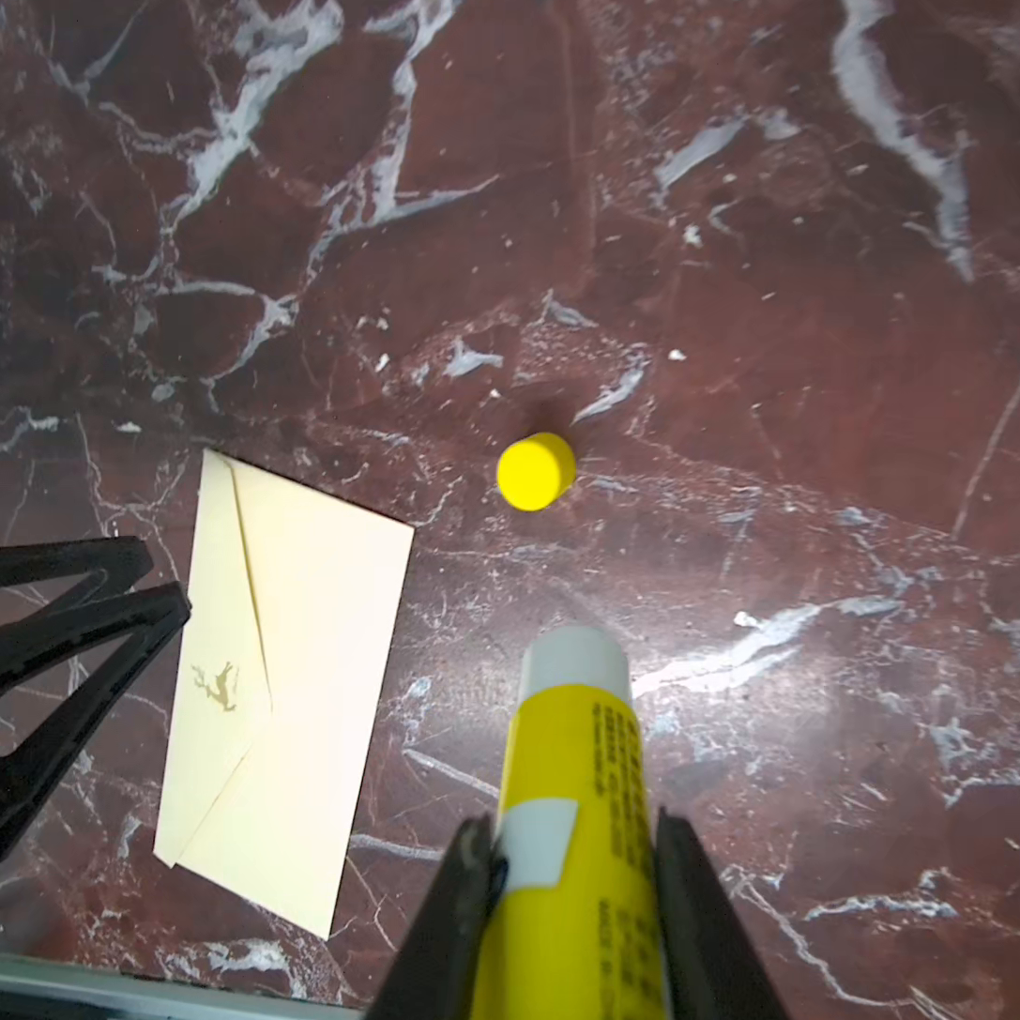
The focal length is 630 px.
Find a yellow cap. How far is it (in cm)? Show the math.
Position in the image: (537, 468)
Edge pixels: (501, 492), (572, 451)
Span in the image = √((572 - 501)² + (492 - 451)²) = 82 px
True span ≈ 3.0 cm
Distance = focal length · true span / span in the image = 630 · 3.0 / 82 = 23.0 cm
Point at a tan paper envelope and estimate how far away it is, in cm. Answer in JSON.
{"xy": [298, 562], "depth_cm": 30.5}
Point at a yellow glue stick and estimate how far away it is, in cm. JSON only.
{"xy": [568, 1000], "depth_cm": 6.3}
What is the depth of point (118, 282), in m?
0.32
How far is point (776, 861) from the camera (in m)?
0.25
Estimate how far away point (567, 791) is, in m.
0.09
